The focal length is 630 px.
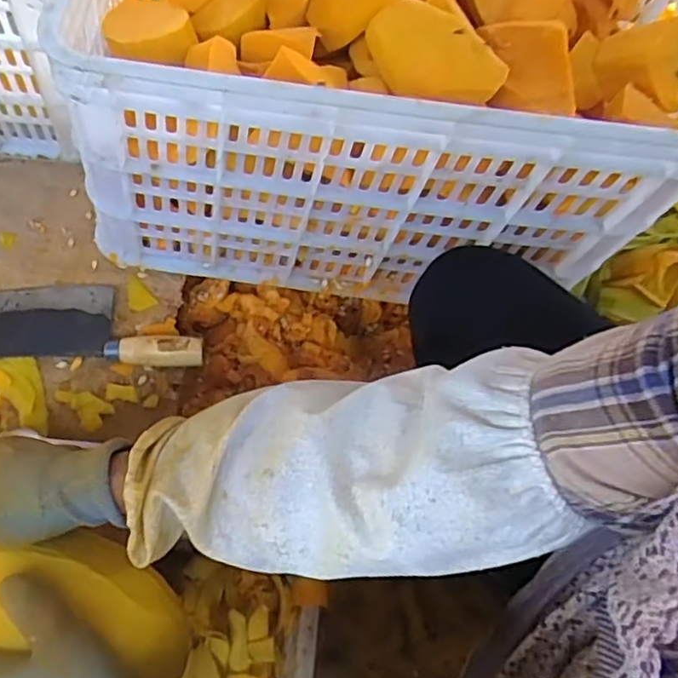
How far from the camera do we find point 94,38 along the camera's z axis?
0.514 metres

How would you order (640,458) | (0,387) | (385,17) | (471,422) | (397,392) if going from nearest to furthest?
(640,458)
(471,422)
(397,392)
(385,17)
(0,387)

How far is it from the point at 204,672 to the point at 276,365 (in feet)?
1.058

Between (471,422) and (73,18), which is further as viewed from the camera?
(73,18)

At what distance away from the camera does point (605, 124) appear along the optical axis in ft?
1.567

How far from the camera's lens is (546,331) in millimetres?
576

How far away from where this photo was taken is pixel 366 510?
0.364 m

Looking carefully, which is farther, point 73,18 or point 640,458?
point 73,18

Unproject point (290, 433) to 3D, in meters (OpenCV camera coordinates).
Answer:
(-0.033, 0.058, 0.394)

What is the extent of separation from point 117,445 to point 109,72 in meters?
0.270

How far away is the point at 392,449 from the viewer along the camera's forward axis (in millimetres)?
377

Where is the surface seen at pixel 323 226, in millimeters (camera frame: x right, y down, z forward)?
(-20, -109, 616)

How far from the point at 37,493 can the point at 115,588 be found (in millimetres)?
90

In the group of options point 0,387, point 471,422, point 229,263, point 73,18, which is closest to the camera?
point 471,422

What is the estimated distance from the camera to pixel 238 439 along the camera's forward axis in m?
0.419

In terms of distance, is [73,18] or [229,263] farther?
[229,263]

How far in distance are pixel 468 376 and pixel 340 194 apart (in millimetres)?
253

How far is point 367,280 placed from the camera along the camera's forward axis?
70.3 centimetres

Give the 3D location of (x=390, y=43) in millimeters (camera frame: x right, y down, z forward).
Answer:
(39, -251, 544)

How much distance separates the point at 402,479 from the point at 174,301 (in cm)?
42.3

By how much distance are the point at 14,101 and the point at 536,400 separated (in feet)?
2.008

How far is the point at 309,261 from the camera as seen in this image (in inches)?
27.15

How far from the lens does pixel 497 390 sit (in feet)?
1.145
